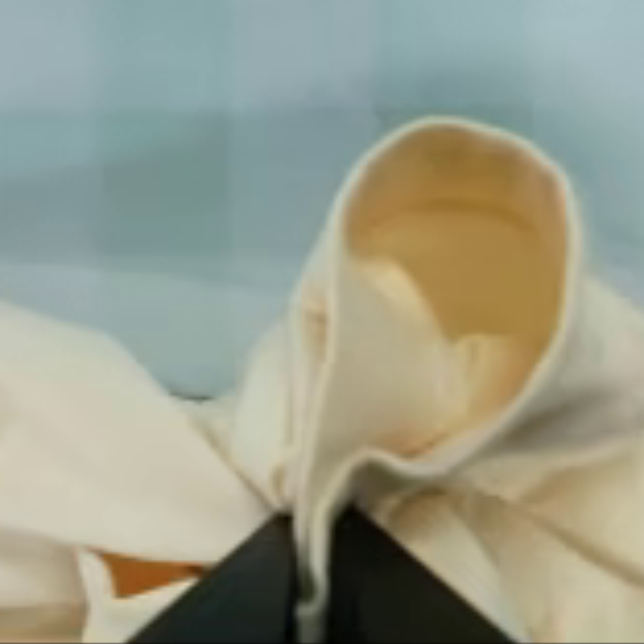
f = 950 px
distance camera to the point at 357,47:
25.7 centimetres
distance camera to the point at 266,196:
26.7 centimetres
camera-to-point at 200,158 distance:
27.2 centimetres
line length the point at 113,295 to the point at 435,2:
12.4 centimetres
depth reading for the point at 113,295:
28.3 centimetres
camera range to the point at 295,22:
26.1 centimetres
